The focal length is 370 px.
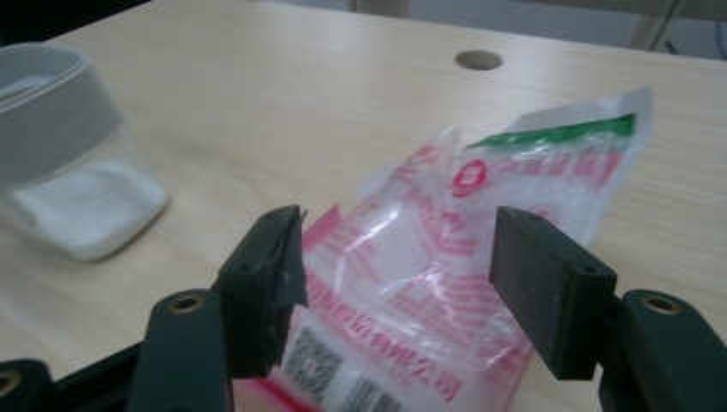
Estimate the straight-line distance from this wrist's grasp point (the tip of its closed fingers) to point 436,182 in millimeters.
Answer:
82

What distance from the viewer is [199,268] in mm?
228

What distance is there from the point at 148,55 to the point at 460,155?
17.02 inches

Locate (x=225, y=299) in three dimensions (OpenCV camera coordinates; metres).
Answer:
(-0.025, 0.017, 0.068)

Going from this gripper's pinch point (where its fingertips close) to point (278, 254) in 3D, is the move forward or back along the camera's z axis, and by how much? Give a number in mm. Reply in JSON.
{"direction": "back", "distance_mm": 33}

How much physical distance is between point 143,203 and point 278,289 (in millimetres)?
210

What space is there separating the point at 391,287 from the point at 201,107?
30.0 cm

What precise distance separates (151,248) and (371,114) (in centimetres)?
20.7

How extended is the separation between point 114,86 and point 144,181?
0.759ft

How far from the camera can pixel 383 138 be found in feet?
1.024

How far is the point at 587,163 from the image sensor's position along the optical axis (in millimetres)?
170

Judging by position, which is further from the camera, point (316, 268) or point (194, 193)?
point (194, 193)

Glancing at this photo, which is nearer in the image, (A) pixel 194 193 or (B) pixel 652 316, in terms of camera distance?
(B) pixel 652 316

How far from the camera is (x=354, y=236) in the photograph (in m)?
0.169

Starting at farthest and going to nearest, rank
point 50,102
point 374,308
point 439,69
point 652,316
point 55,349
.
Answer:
point 439,69 → point 55,349 → point 50,102 → point 374,308 → point 652,316

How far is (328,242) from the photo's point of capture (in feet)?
0.565

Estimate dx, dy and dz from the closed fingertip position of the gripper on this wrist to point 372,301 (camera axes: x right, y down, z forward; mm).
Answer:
(-5, 31, 34)

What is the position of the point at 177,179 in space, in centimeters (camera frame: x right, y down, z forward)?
(-14.4, -2.1, 28.9)

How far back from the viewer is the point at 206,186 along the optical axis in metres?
0.282

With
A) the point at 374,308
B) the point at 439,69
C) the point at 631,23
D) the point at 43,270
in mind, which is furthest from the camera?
the point at 631,23

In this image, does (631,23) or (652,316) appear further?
(631,23)

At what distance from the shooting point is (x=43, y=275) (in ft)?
0.758

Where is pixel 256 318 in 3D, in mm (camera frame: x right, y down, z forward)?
(-20, 21, 69)

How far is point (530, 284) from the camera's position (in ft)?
0.272

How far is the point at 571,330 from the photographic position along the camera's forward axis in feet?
0.228

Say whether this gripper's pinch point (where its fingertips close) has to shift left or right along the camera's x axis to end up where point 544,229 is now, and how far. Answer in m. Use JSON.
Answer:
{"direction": "right", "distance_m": 0.033}

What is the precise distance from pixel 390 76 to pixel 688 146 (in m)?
0.261
